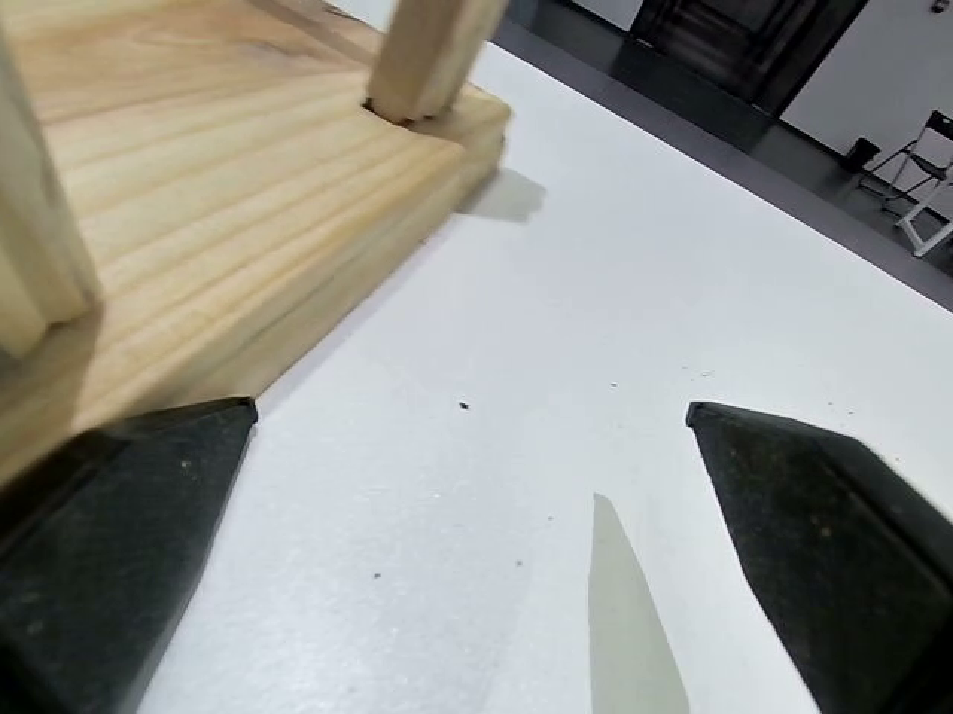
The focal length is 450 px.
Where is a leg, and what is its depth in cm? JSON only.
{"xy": [425, 52], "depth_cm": 14.3}
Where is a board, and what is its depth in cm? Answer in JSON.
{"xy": [195, 192], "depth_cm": 10.2}
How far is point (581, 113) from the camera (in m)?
0.309
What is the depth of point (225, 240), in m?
0.097
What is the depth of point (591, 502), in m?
0.115
